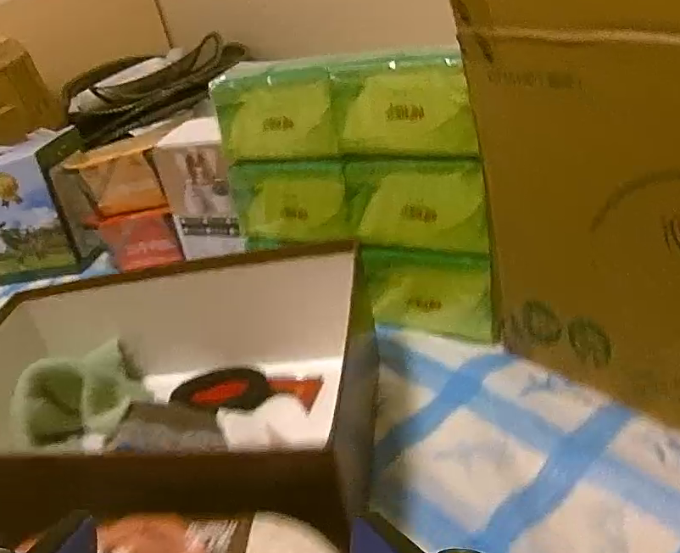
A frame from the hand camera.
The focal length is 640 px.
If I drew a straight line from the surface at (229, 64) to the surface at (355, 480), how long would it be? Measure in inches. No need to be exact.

53 in

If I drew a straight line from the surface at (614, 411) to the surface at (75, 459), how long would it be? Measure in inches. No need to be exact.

15 in

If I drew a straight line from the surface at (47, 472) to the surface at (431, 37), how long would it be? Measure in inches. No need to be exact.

41 in

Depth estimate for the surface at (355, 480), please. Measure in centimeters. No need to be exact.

36 cm

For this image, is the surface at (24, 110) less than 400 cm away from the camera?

yes

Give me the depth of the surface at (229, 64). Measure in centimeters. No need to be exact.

150 cm

